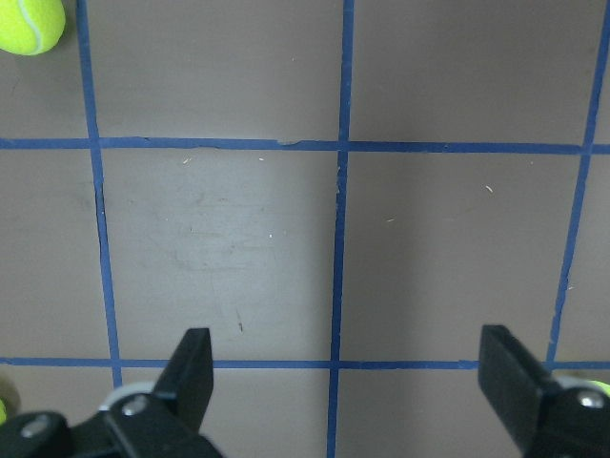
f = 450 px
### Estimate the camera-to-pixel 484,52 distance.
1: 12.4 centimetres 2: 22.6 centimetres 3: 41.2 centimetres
3

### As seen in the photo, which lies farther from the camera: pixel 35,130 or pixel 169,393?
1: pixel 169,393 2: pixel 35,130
2

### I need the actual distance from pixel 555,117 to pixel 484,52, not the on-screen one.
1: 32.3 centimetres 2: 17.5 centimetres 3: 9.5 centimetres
3

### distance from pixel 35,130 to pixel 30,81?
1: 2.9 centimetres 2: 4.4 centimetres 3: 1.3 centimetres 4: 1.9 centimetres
2

